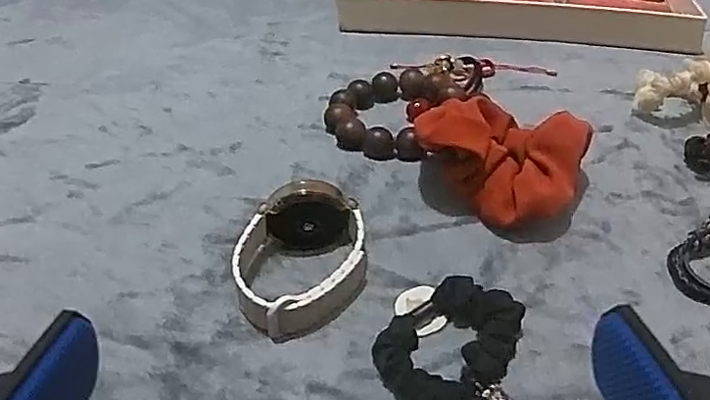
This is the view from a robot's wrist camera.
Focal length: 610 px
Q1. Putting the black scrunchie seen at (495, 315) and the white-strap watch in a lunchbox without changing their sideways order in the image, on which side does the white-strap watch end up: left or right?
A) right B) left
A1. B) left

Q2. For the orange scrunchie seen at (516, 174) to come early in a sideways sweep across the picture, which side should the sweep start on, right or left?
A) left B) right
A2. B) right

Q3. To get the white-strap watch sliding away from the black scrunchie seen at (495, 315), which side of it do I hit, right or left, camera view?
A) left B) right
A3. B) right

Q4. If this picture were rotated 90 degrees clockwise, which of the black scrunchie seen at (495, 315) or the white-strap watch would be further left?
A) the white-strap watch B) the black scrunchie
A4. B) the black scrunchie

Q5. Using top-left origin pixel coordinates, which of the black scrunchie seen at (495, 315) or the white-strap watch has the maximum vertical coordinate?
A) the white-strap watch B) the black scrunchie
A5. B) the black scrunchie

